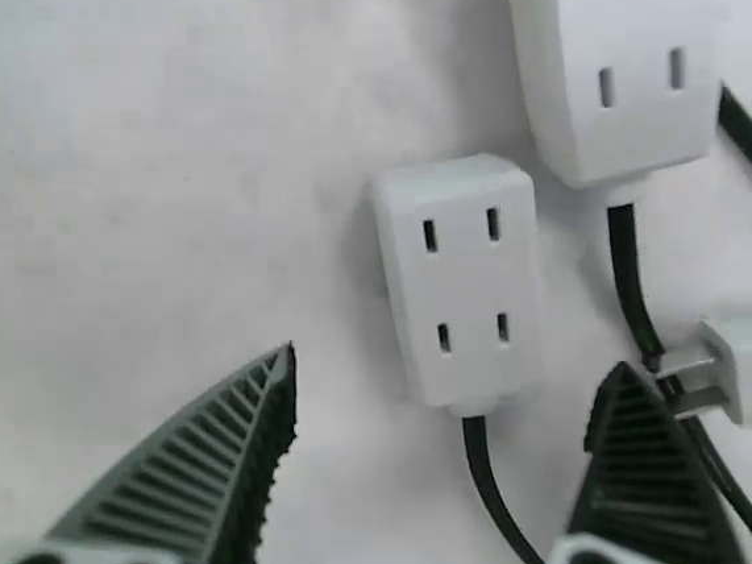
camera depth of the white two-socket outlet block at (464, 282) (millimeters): 115
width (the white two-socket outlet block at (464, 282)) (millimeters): 29
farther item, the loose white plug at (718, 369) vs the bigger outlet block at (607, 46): loose white plug
